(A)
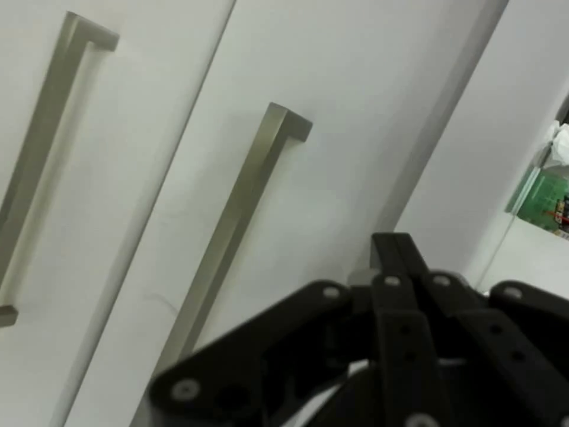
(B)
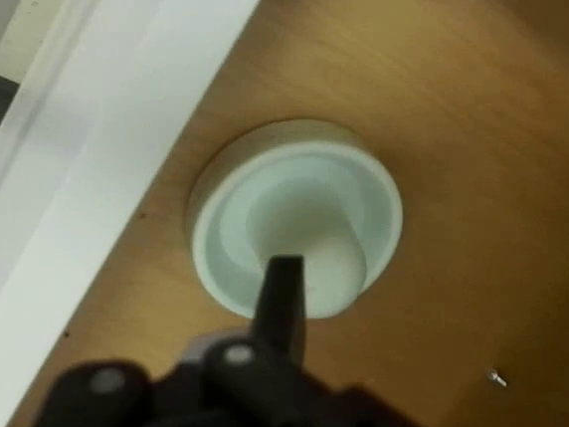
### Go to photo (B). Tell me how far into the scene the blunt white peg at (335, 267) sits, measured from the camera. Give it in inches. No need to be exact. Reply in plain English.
12 inches or so.

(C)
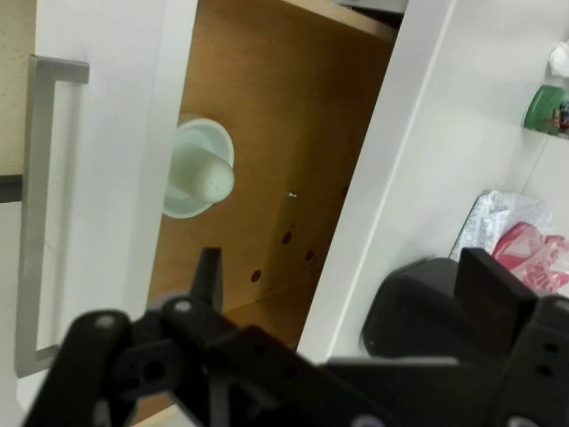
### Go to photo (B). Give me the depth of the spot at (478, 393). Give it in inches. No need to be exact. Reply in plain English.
Its depth is about 19 inches.

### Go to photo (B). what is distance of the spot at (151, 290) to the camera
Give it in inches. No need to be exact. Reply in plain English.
14 inches.

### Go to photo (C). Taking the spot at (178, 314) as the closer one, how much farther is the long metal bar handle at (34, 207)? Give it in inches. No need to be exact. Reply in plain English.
The long metal bar handle at (34, 207) is 7 inches farther back.

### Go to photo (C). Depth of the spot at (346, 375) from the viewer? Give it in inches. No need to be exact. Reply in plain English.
Somewhere near 4 inches.

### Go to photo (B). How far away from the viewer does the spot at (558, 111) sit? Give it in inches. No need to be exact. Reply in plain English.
Maybe 14 inches.

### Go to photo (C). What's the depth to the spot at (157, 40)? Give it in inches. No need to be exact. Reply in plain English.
Its depth is about 9 inches.

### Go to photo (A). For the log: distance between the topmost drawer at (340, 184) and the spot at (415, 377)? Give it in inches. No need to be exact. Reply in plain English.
approx 7 inches

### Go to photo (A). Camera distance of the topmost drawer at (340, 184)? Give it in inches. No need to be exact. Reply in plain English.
It's about 10 inches away.

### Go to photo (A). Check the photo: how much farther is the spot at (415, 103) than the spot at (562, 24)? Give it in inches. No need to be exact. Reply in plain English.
by 2 inches

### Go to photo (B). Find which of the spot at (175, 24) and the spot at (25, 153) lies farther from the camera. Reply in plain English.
I'd go with the spot at (25, 153).

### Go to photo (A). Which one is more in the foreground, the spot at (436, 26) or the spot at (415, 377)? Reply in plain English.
The spot at (415, 377) is closest.

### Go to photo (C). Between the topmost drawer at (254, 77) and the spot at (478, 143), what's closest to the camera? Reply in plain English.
It's the topmost drawer at (254, 77).

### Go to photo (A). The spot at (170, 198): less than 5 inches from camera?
Nope.

